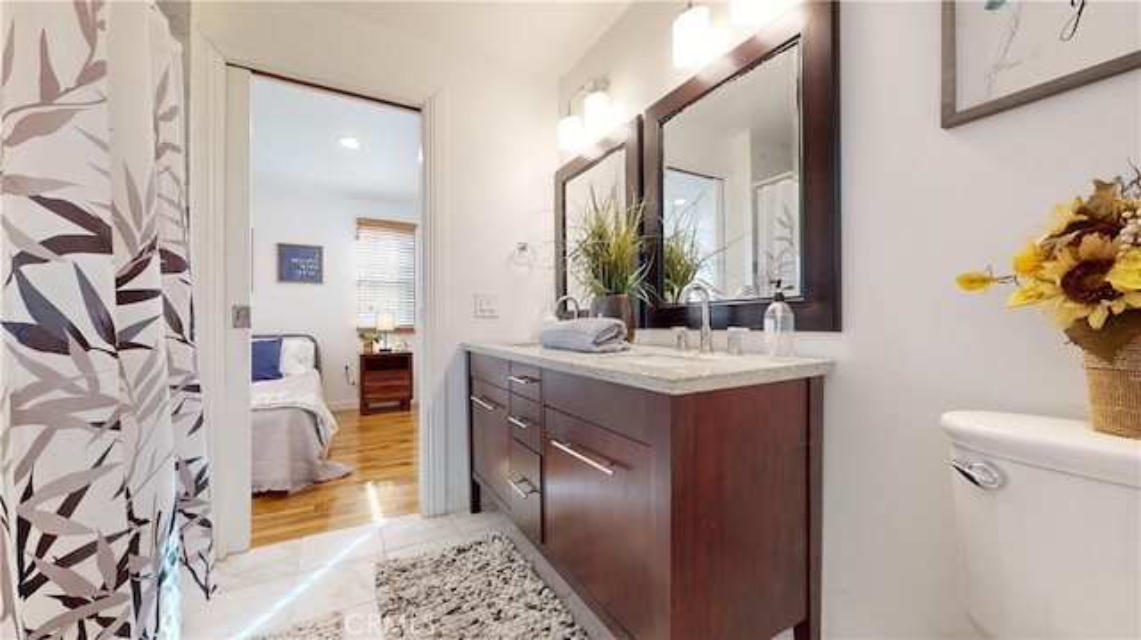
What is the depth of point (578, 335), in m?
1.368
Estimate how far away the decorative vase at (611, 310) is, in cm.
165.8
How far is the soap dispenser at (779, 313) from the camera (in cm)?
113.4
